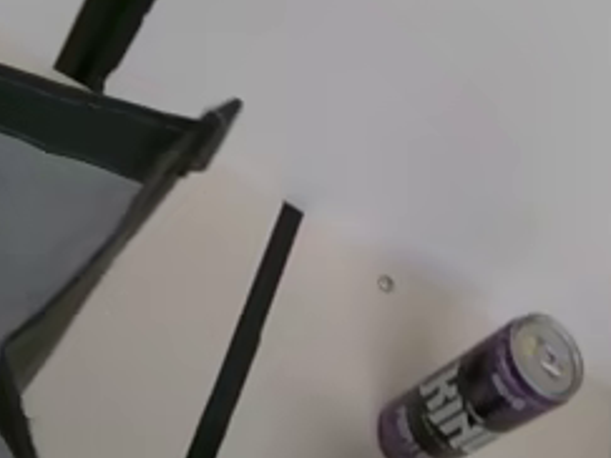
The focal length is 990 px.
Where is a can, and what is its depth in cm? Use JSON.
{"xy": [478, 398], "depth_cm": 59.7}
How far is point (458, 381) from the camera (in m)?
0.611
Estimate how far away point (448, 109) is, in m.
0.654
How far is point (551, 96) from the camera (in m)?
0.628
